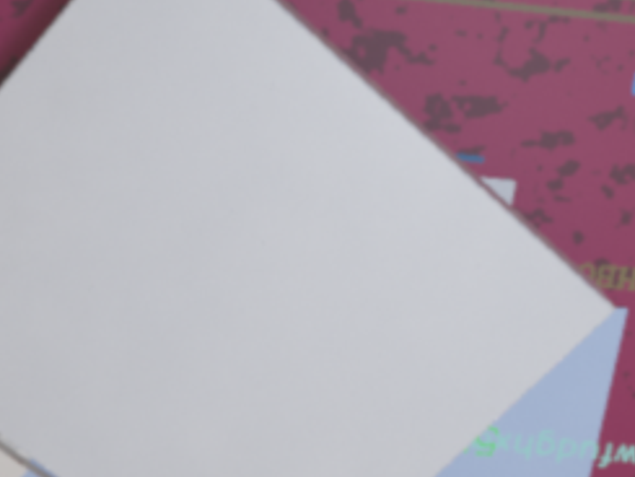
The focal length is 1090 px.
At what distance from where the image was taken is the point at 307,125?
1.088ft

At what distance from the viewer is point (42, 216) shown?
33.9cm

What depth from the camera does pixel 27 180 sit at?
335mm

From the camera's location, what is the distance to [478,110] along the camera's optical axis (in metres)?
0.35

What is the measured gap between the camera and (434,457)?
1.218 ft

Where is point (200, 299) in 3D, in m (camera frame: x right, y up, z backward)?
(-0.038, -0.020, -0.350)

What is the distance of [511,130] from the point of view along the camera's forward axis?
357mm

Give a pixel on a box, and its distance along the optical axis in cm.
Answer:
[216,276], 34.7 cm

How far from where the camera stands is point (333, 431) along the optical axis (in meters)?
0.37

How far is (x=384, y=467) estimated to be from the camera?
0.37 meters
